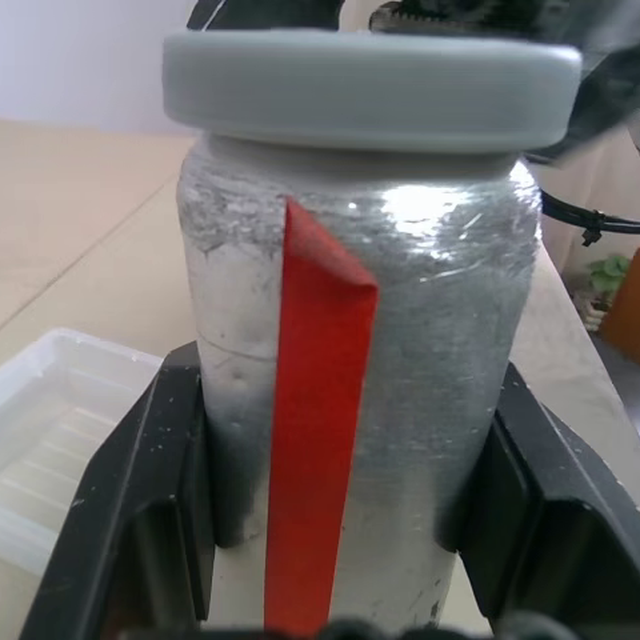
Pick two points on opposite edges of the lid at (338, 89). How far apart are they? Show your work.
Real size: about 4.5 cm
Endpoints: (163, 82), (572, 100)
Apparent size = sqrt((572 - 163)^2 + (100 - 82)^2) = 409 px
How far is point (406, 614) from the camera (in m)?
0.080
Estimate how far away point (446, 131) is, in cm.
5.3
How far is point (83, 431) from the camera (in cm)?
26.3
